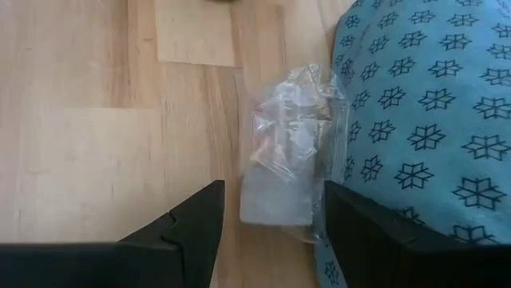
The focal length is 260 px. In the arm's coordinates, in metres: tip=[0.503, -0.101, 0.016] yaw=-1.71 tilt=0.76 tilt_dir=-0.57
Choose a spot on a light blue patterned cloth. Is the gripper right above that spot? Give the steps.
Light blue patterned cloth: pixel (426, 85)
Spot straight below the gripper: (262, 195)
Offset right in the picture ≈ 0.037 m
Offset up in the picture ≈ 0.032 m
Picture right, in the arm's axes = (cos(yaw), sin(yaw)) = (cos(-1.71), sin(-1.71)) = (-0.139, -0.990)
Picture up, in the arm's axes = (-sin(yaw), cos(yaw)) = (0.990, -0.139)
Move = offset right · picture right + offset up · picture up = 0.037 · (-0.139, -0.990) + 0.032 · (0.990, -0.139) = (0.027, -0.041) m
New position = tip + move = (0.503, -0.101) + (0.027, -0.041) = (0.530, -0.142) m
Distance to move = √(0.027² + (-0.041)²) = 0.049 m
Lined up (within 0.02 m)? 0.049 ≥ 0.02, so no
